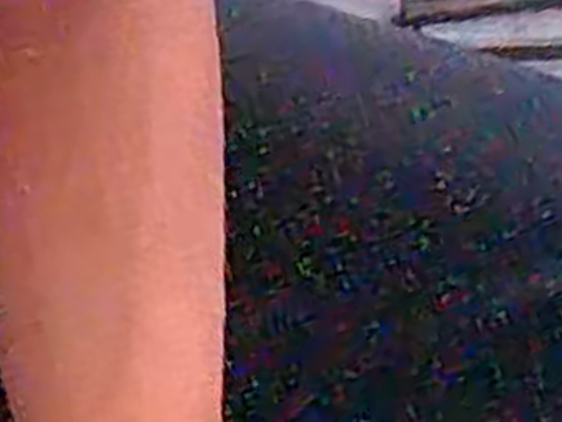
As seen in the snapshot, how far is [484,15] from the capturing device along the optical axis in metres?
0.92

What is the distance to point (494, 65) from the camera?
0.91 metres

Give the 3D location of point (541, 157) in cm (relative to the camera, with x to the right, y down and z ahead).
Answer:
(18.4, -3.9, 89.8)

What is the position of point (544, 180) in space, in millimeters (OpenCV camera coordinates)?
(186, -22, 897)

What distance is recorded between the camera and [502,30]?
910 millimetres

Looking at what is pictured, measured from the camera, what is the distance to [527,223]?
2.961 feet

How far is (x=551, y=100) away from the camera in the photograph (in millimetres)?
893

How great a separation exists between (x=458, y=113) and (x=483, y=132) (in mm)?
23

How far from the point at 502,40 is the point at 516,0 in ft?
0.11

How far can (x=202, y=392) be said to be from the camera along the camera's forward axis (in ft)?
1.20

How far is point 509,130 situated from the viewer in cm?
90.5

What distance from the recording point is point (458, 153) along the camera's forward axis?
920mm

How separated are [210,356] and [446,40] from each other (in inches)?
23.55

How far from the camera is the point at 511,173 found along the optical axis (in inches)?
35.67

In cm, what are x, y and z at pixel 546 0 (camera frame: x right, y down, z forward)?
(19.2, -15.2, 91.0)
